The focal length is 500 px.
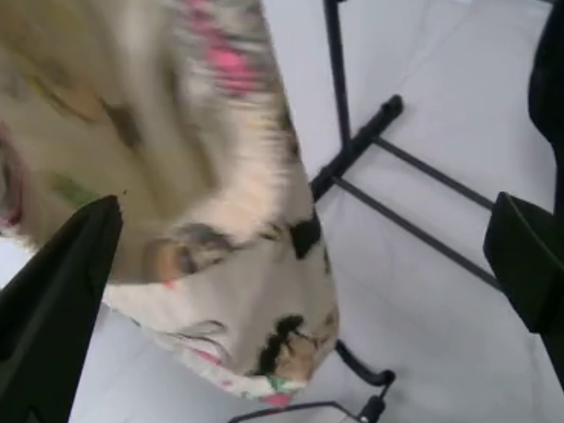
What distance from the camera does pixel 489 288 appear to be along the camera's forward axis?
995 mm

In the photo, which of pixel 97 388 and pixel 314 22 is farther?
pixel 314 22

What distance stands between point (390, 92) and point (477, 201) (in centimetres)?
37.6

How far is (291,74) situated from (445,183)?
524 mm

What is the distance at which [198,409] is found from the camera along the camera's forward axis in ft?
3.187

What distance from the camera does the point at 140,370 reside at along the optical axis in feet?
3.387

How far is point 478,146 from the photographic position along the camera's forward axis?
1.157 metres

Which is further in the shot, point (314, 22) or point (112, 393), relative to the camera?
point (314, 22)

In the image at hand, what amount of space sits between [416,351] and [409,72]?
71.6 centimetres

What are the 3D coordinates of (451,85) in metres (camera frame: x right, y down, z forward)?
(0.420, -0.315, 1.254)

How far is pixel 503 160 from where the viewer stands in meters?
1.128

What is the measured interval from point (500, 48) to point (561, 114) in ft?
2.165

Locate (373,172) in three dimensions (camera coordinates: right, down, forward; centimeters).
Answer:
(21.0, -9.1, 117.2)

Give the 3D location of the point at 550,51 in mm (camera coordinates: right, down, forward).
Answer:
(373, -223, 700)

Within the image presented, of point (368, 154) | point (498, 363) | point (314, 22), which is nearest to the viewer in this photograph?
point (498, 363)

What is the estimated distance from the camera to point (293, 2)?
1.502 metres

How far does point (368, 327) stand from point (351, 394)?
0.453ft

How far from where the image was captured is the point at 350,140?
1.131m

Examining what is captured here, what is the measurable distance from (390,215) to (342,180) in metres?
0.141

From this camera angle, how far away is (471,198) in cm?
108.5

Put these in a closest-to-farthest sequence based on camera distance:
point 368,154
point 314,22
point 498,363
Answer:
point 498,363
point 368,154
point 314,22

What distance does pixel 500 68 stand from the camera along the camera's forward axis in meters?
1.250

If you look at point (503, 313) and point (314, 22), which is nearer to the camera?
point (503, 313)
